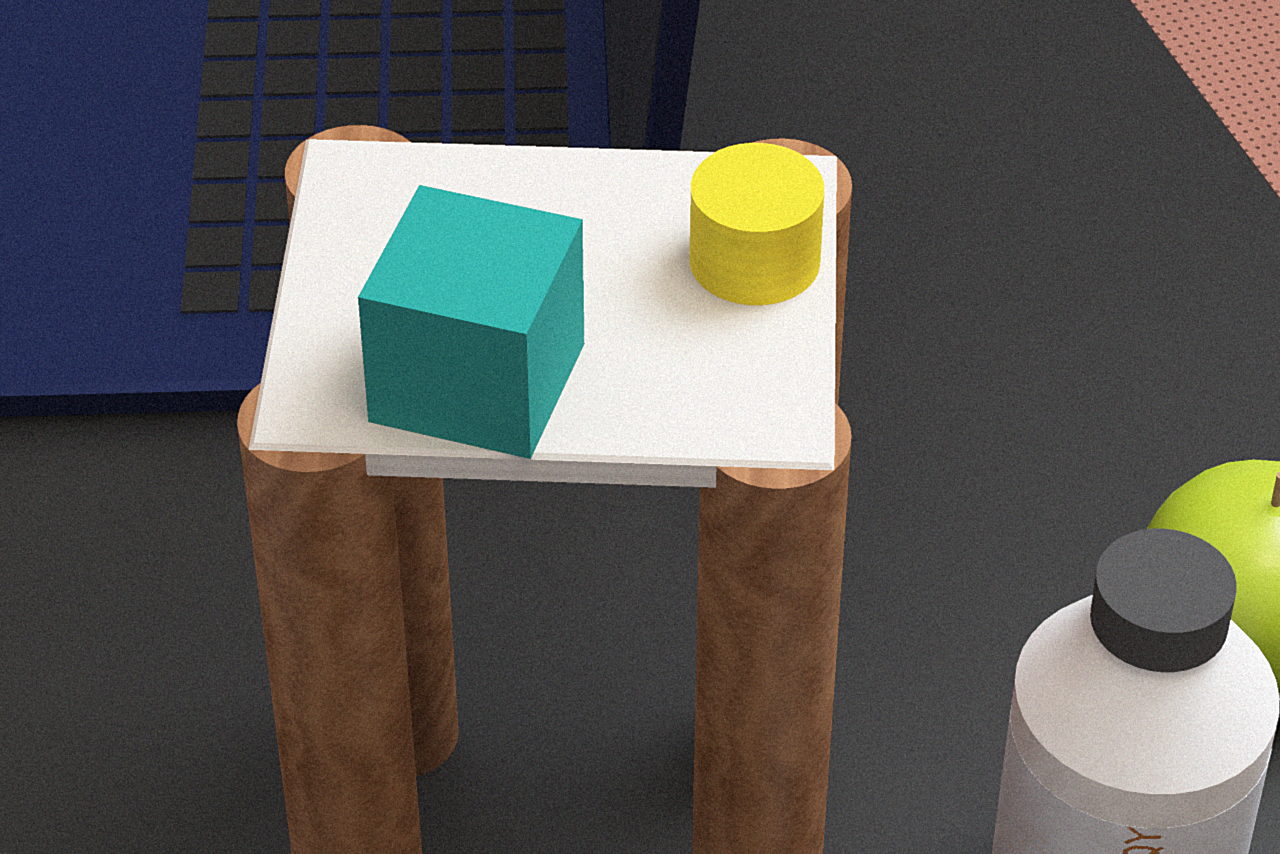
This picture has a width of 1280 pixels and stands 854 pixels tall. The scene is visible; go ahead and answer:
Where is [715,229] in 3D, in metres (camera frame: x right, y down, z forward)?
(0.015, -0.039, 0.637)

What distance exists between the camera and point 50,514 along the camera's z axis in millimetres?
866

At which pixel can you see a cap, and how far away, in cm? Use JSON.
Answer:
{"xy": [756, 223], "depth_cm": 63.5}

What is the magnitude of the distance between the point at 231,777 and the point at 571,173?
0.209m

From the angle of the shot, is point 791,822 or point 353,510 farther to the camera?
point 791,822

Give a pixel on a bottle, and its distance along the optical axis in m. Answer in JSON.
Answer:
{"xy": [1140, 713], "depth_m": 0.691}

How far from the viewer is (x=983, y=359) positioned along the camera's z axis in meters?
0.908

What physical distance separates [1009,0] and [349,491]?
0.461m

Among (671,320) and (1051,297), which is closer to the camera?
(671,320)

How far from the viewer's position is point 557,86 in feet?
3.190

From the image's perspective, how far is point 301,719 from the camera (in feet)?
2.207

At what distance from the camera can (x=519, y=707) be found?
0.819m

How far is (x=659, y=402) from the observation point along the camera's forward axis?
2.062ft

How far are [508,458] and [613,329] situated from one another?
0.040 metres

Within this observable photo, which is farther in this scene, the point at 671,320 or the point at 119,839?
the point at 119,839

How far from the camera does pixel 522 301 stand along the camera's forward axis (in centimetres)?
60.0

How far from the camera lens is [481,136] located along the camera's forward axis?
3.137 feet

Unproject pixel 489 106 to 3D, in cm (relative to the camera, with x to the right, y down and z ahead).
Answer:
(-4.5, -9.7, 96.6)

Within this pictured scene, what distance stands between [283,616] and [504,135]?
33.2cm
